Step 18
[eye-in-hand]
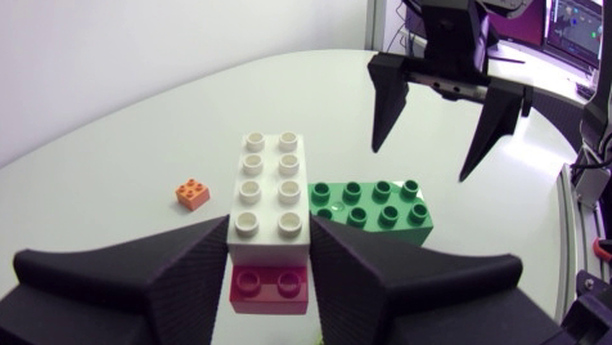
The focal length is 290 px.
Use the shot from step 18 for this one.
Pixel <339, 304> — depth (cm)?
Approximately 7.1 centimetres
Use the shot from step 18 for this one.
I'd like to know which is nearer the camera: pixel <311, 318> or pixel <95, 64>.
Pixel <311, 318>
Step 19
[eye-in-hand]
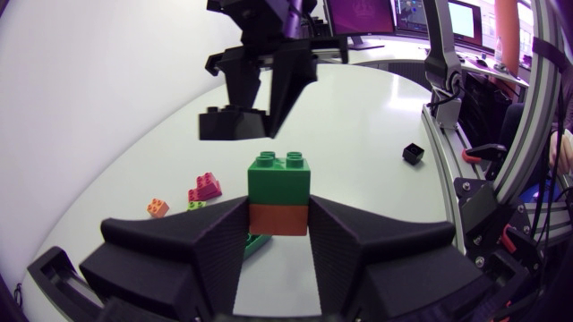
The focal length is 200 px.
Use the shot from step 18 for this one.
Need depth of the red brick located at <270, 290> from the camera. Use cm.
Approximately 11.0 centimetres
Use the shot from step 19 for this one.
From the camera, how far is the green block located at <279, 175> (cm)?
Approximately 10.0 centimetres
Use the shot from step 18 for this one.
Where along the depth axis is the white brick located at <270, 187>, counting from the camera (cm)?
Approximately 12.3 centimetres
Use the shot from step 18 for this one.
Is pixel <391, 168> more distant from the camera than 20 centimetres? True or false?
True
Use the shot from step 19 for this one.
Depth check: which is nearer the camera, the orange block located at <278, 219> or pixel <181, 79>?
The orange block located at <278, 219>
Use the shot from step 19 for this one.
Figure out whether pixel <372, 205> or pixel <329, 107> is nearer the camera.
Pixel <372, 205>
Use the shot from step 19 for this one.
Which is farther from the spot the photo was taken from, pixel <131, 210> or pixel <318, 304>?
Pixel <131, 210>
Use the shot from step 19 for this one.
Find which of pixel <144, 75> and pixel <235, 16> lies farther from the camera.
Pixel <144, 75>
